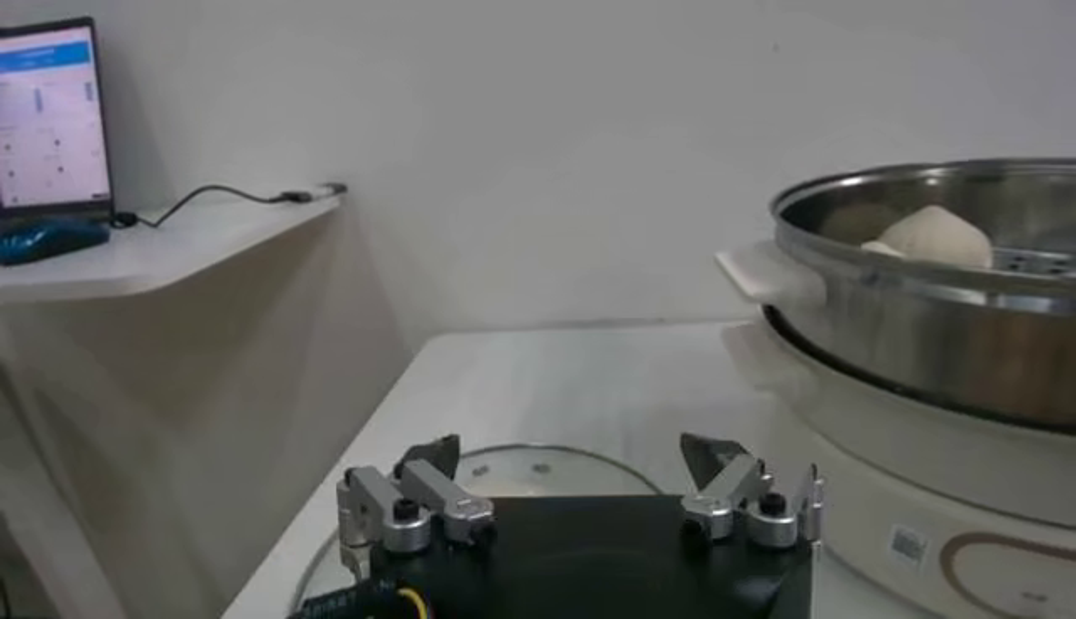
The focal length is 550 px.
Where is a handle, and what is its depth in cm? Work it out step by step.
Pixel: (767, 276)
Endpoints: (725, 274), (817, 274)
Size in pixels = 817 - 725 = 92 px
True size ~ 5.4 cm
Depth = focal length * true size / size in pixels = 550 * 5.4 / 92 = 32.3 cm
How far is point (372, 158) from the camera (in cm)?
72.2
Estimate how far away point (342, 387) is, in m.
0.865
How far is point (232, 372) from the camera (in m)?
0.882
